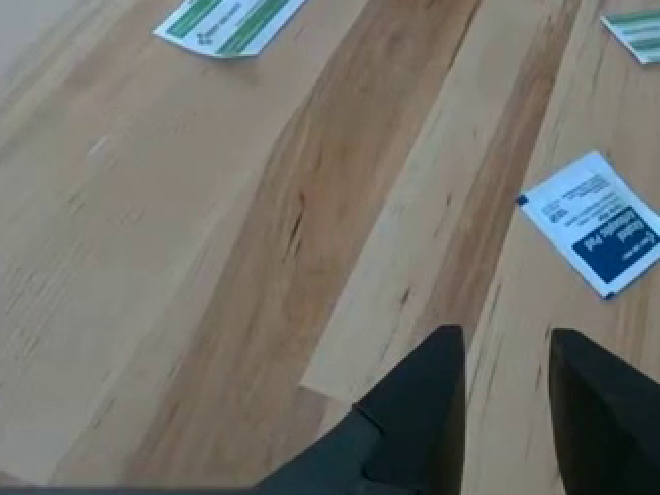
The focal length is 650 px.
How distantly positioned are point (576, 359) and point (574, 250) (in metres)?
0.151

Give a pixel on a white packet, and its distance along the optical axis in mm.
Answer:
(600, 224), 236 mm

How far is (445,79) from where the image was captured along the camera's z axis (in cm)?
26.4

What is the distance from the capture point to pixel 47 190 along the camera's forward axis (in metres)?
0.215

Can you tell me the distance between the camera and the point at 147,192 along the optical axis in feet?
0.718

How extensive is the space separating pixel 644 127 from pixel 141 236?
8.15 inches

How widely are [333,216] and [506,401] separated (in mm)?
83

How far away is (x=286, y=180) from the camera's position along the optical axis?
228mm

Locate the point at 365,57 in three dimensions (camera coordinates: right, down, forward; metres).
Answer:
(0.015, -0.076, 0.264)

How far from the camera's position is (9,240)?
0.205 m

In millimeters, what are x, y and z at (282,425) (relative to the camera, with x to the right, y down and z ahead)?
(-12, 49, 185)

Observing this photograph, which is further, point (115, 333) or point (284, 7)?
point (284, 7)

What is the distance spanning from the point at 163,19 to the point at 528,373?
18.5 cm

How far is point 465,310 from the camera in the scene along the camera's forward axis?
21.0 cm

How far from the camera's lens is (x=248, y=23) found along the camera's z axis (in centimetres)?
26.4

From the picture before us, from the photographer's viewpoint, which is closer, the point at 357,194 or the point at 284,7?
the point at 357,194

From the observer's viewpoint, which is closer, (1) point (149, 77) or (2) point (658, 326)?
(2) point (658, 326)

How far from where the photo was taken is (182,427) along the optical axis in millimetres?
182
